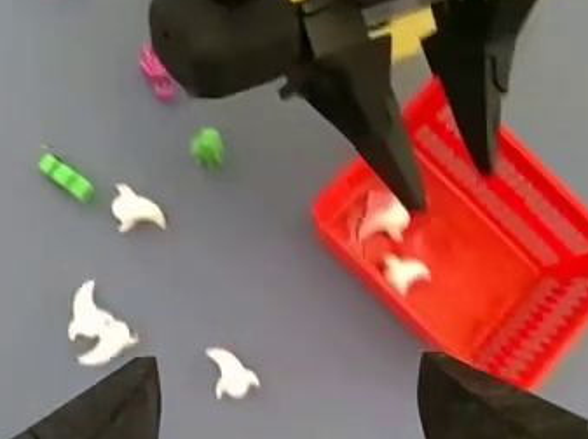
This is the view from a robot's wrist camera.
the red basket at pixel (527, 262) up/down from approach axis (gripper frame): Down: 5.1 cm
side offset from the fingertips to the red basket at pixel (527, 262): Right: 17.6 cm
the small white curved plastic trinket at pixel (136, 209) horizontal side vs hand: Left
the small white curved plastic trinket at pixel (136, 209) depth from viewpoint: 32.8 cm
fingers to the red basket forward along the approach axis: 24.8 cm
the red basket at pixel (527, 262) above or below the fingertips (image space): Above
